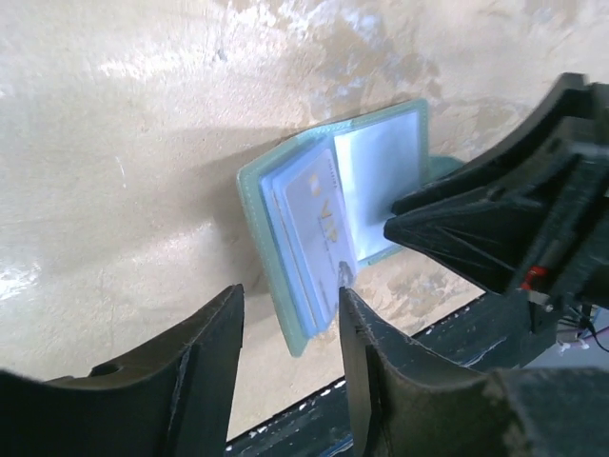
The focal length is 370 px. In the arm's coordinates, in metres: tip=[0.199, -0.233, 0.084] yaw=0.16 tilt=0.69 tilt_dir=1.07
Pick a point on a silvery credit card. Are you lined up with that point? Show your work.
Silvery credit card: at (314, 192)
Where the gripper would land if lowered vertically: (266, 268)
Error right in the image ≈ 0.035 m
Error up in the image ≈ 0.028 m
Image right, in the arm's axes = (cos(yaw), sin(yaw)) = (cos(0.16), sin(0.16)) = (0.987, 0.159)
Image up, in the arm's axes = (-sin(yaw), cos(yaw)) = (-0.159, 0.987)
Move = error right × image right + error up × image up = 0.035 × (0.987, 0.159) + 0.028 × (-0.159, 0.987) = (0.030, 0.033) m
Target = tip + move = (0.199, -0.233) + (0.030, 0.033) = (0.229, -0.200) m
Distance to move = √(0.030² + 0.033²) = 0.045 m
Lined up (within 0.02 m)? 0.045 ≥ 0.02, so no
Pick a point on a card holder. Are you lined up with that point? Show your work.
Card holder: at (382, 147)
Where the gripper would land if lowered vertically: (266, 268)
Error right in the image ≈ 0.096 m
Error up in the image ≈ 0.047 m
Image right, in the arm's axes = (cos(yaw), sin(yaw)) = (cos(0.16), sin(0.16)) = (0.987, 0.159)
Image up, in the arm's axes = (-sin(yaw), cos(yaw)) = (-0.159, 0.987)
Move = error right × image right + error up × image up = 0.096 × (0.987, 0.159) + 0.047 × (-0.159, 0.987) = (0.087, 0.062) m
Target = tip + move = (0.199, -0.233) + (0.087, 0.062) = (0.286, -0.171) m
Distance to move = √(0.087² + 0.062²) = 0.107 m
Lined up (within 0.02 m)? 0.107 ≥ 0.02, so no
